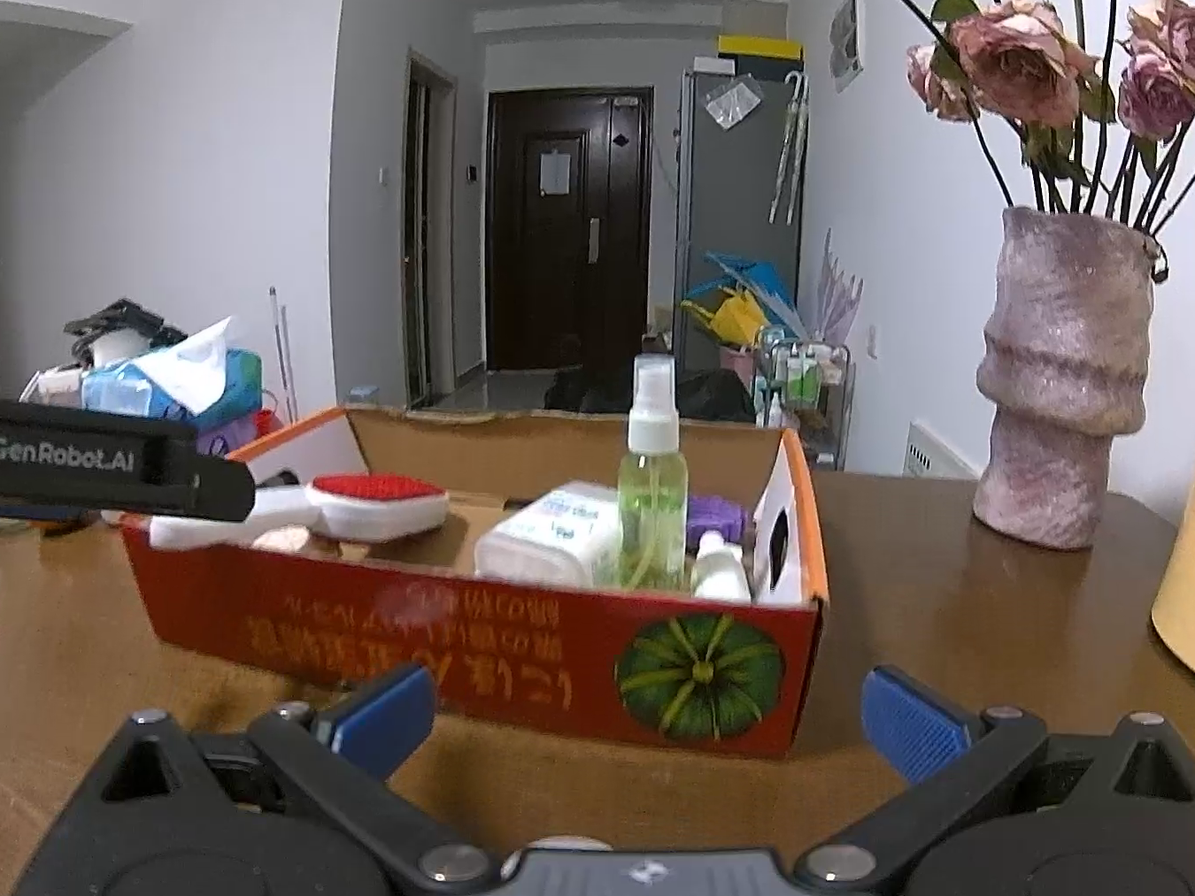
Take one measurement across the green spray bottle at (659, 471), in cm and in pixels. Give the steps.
Real size ≈ 3.1 cm
Edges: (619, 471), (688, 472)
Apparent size = √((688 - 619)² + (472 - 471)²) = 69 px
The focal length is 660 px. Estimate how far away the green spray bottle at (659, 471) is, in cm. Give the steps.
Depth = focal length · real size / apparent size = 660 · 3.1 / 69 = 29.7 cm
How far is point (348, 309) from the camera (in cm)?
259.4
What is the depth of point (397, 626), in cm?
23.5
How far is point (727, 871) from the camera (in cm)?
5.5
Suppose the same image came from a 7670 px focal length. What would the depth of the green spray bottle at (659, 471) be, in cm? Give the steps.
Depth = focal length · real size / apparent size = 7670 · 3.1 / 69 = 344.6 cm
